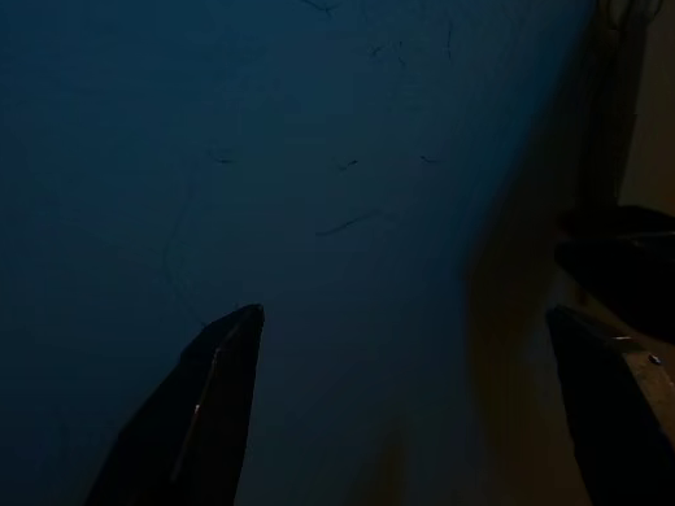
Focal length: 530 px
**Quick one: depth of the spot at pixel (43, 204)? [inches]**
3.8

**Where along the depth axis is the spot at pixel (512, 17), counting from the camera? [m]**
0.162

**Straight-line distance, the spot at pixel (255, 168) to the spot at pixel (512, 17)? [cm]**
10.0

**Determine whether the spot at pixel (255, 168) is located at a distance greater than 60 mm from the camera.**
Yes.

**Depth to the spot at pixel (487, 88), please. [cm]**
16.2

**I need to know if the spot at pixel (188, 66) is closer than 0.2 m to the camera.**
Yes.

